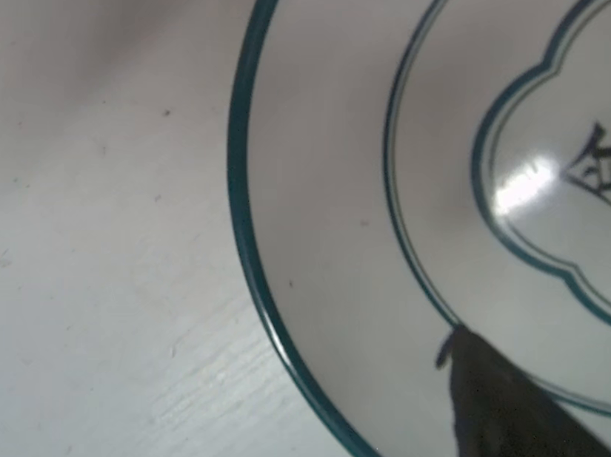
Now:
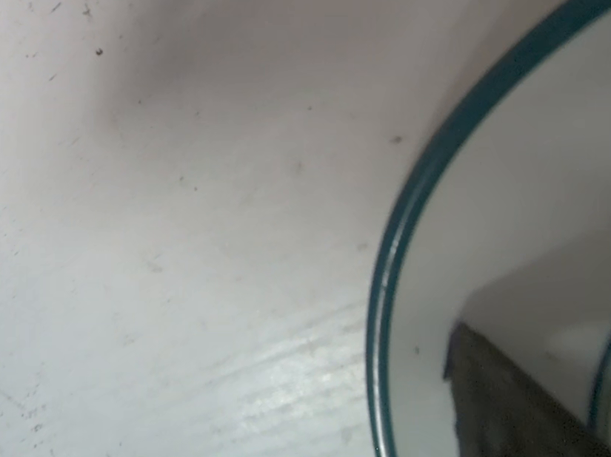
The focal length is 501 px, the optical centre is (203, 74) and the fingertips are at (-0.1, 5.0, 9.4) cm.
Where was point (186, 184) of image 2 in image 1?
[20, 184]
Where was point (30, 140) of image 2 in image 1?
out of view
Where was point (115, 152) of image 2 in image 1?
out of view
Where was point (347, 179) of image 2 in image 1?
[142, 149]
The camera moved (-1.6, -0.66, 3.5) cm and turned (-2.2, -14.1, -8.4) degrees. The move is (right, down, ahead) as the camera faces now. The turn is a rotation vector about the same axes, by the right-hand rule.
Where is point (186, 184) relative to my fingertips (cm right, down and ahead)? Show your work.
In image 1: (20, 184)
Lens distortion: small
Corrected for the turn = (20, 184) rotated by (2.2, 14.1, 8.4) degrees = (139, 141)
Shift in x = 139 − 186 = -47 px
Pixels from centre = 139 − 203 = -64 px
Depth = (focal length × move right − pixels from centre × move ahead) ÷ shift = (501 × (-1.6) − (-64) × 3.5) ÷ (-47) = (-801.6 − (-224)) ÷ (-47) = -577.6 ÷ (-47) = 12.3 cm
Right of the camera ≈ -0.4 cm
Down from the camera ≈ 2.5 cm
From the fingertips = (right, down, depth) − fingertips = (-0.4, 2.5, 12.3) − (-0.1, 5.0, 9.4) = (-0.3, -2.5, 2.9) cm
Between the fingers? no
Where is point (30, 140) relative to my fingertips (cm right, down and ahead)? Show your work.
In image 1: out of view, so can't triangulate
Depth ≈ 15.1 cm
Right of the camera = (x − centre x) × depth ÷ focal length = (30 − 203) × 15.1 ÷ 501 = -5.2 cm
Down from the camera = (y − centre y) × depth ÷ focal length = (140 − 74) × 15.1 ÷ 501 = 2.0 cm
From the fingertips = (right, down, depth) − fingertips = (-5.2, 2.0, 15.1) − (-0.1, 5.0, 9.4) = (-5.1, -3.0, 5.7) cm
Between the fingers? no
